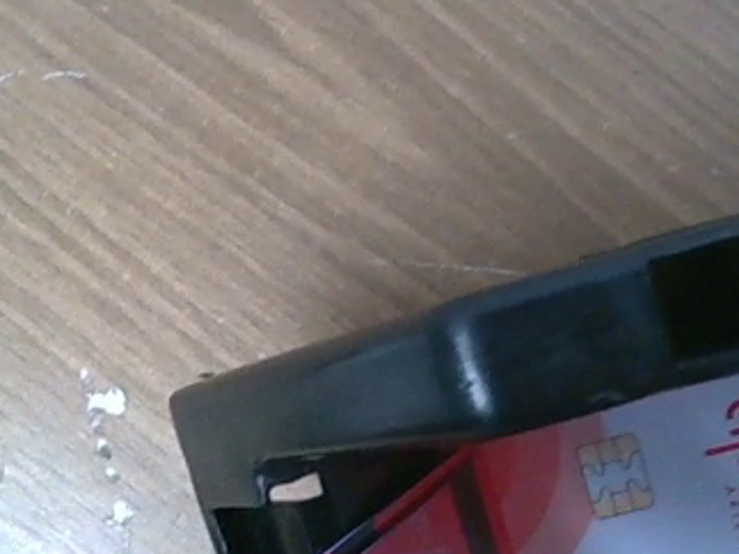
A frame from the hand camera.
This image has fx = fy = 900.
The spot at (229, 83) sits 0.14 meters from the camera.
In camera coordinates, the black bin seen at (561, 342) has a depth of 0.06 meters.
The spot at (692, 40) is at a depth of 0.13 meters.
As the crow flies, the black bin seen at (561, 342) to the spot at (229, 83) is 0.10 meters.
